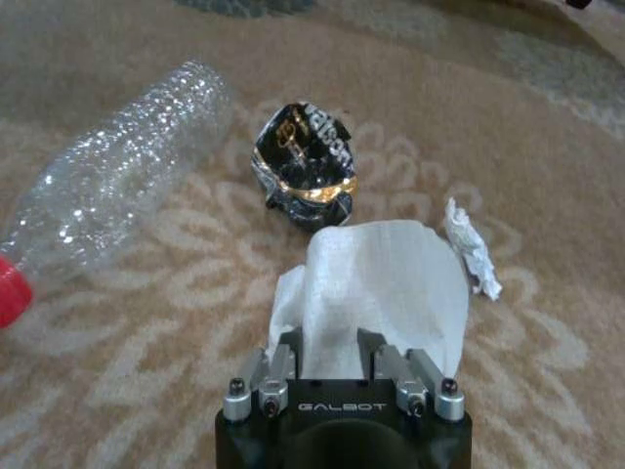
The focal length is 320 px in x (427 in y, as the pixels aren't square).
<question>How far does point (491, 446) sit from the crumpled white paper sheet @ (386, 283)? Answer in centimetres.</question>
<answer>10.1</answer>
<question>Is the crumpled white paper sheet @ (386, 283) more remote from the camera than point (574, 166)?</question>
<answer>no</answer>
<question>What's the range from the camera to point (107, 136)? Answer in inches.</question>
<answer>9.0</answer>
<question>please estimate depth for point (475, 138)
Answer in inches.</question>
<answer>16.8</answer>
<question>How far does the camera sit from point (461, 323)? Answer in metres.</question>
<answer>0.214</answer>
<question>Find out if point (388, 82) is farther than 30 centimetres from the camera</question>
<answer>yes</answer>
